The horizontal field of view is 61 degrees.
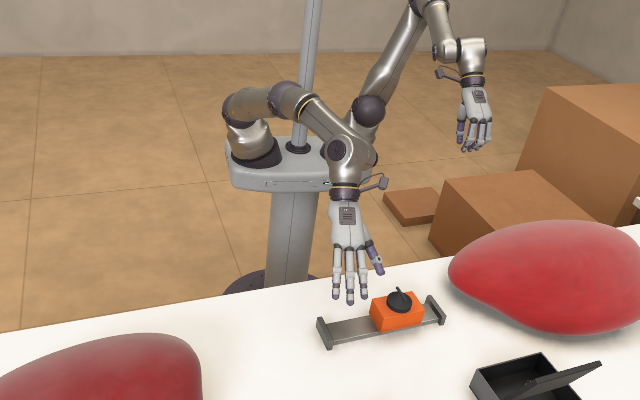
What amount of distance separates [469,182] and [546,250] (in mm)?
1459

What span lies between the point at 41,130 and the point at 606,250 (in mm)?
3211

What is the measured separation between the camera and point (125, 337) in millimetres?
949

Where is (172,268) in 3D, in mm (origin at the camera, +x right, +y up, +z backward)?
(-674, -313, -2482)

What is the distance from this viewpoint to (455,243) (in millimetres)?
2660

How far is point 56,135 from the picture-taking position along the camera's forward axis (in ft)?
10.89

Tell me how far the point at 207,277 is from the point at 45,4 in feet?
9.47

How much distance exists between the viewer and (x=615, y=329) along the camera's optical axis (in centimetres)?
119.2

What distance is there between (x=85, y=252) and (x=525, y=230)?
1975 mm

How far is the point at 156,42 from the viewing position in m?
4.52

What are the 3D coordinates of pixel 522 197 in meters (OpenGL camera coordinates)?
(0.979, 0.012, -2.627)

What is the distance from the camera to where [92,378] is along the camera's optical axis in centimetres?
85.2

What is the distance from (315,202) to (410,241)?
108.7 cm

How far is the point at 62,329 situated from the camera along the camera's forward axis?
1067 millimetres

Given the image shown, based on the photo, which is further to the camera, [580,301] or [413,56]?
[413,56]

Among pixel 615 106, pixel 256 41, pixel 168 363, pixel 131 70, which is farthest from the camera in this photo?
pixel 256 41

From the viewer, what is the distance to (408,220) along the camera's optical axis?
2942 mm

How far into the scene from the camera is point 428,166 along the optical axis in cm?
355.2

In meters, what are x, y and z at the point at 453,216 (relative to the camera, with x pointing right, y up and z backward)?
(0.652, -0.081, -2.651)

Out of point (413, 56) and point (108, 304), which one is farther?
point (413, 56)

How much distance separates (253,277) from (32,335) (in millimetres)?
1408

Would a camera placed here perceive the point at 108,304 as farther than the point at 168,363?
Yes

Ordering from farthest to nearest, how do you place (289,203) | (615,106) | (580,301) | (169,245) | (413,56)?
(413,56)
(615,106)
(169,245)
(289,203)
(580,301)
